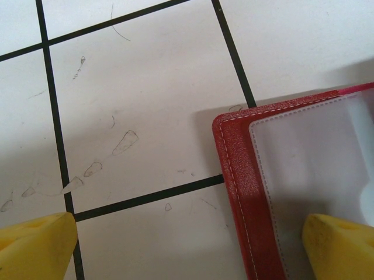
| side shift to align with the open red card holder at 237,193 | Right by 0.02 m. |
